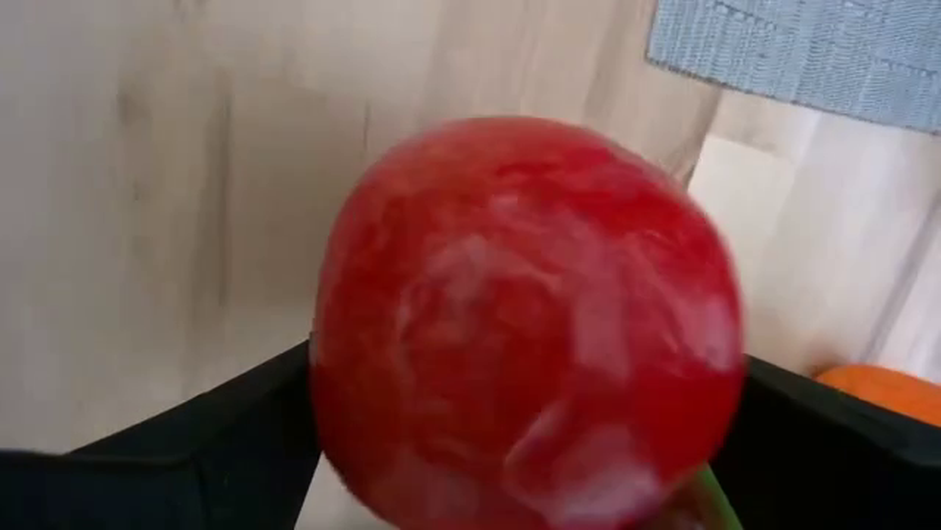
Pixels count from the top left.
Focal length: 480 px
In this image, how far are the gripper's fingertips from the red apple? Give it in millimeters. Roughly 47 millimetres.
